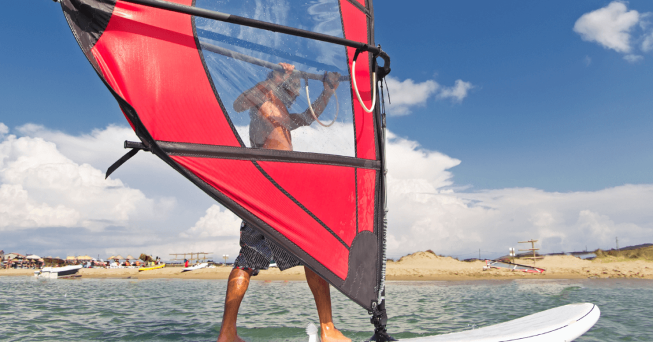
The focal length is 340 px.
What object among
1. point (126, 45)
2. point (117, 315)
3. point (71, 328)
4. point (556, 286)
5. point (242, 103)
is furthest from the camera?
point (556, 286)

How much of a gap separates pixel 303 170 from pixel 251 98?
53 cm

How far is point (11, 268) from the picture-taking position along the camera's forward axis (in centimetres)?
3997

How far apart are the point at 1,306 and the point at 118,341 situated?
18.4 ft

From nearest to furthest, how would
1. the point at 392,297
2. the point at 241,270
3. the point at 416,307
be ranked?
the point at 241,270
the point at 416,307
the point at 392,297

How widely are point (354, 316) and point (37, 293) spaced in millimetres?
10815

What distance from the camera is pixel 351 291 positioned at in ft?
7.09

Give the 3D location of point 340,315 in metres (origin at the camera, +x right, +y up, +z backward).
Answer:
(0.20, -2.15, -5.01)

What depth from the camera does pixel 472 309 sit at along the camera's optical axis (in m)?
6.16

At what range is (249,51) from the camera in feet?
6.47

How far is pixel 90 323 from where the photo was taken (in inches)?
172

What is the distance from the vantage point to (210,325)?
4109 millimetres

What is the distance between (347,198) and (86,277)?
1331 inches

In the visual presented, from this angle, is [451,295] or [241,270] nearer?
[241,270]

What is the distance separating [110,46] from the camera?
5.00 feet

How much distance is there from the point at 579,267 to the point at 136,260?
140ft

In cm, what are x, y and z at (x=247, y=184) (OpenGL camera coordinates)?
(-42, -7, -180)

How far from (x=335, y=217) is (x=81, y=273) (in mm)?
36700

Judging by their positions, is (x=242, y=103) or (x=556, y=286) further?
(x=556, y=286)

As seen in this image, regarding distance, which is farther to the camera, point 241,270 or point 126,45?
point 241,270

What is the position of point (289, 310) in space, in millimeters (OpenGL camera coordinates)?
(-609, -2316, -5590)

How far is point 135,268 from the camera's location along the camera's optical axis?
30906mm

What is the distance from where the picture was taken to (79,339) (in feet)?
11.0
